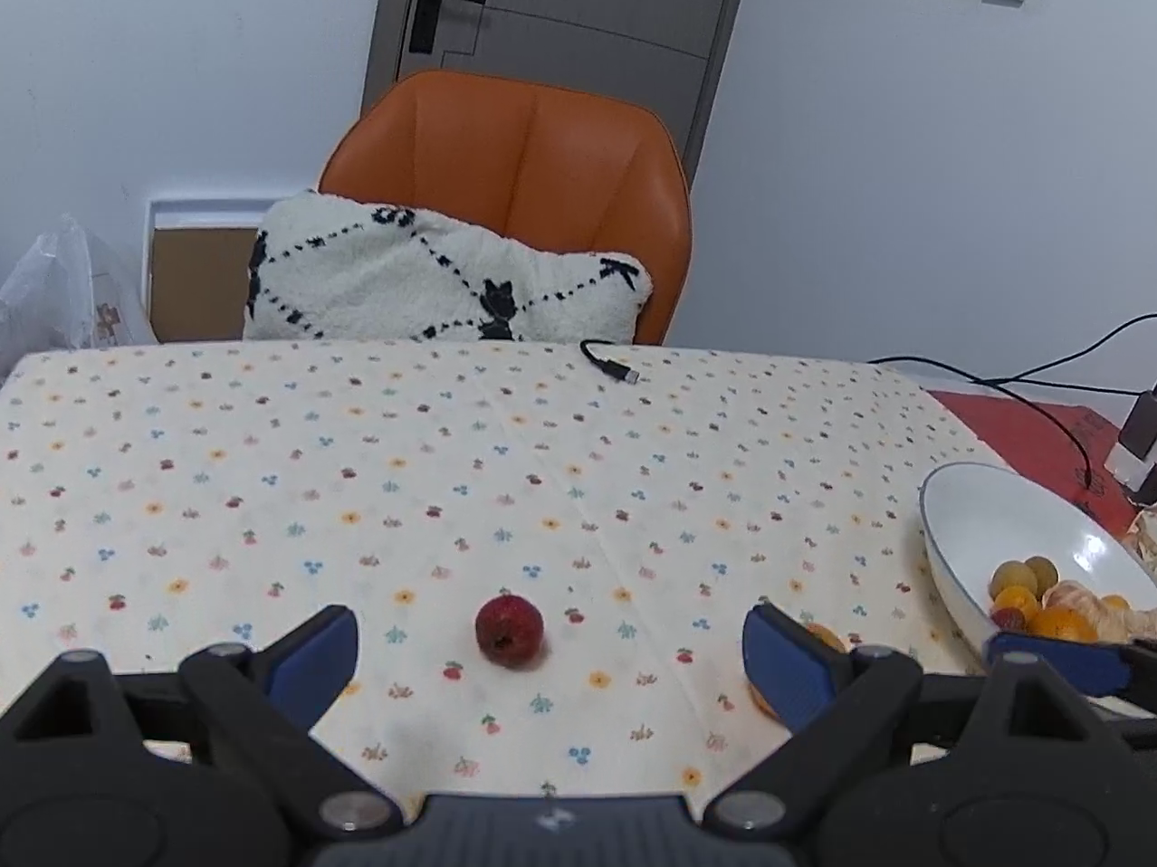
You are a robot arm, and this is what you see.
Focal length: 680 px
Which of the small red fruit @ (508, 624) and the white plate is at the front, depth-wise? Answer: the small red fruit
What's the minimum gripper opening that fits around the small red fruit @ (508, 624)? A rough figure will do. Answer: around 1 in
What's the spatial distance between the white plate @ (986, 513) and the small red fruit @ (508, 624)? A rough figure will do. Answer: around 13 in
